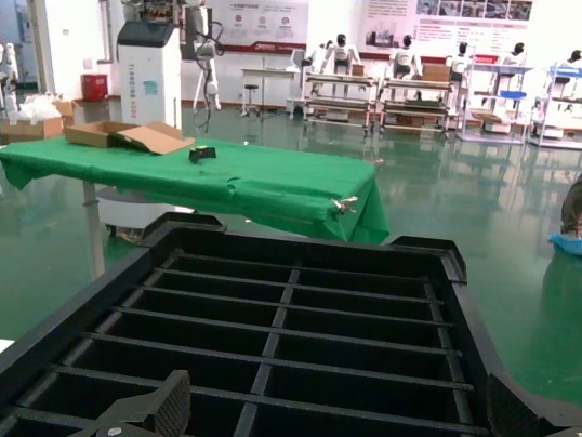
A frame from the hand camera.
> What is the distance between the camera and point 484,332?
About 318 mm.
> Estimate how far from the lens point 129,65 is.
About 2260 mm.
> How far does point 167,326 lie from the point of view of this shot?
About 366 mm.
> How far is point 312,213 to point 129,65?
About 1708 mm.
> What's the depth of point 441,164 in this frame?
About 4638 mm.
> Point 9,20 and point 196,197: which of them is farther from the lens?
Point 9,20.
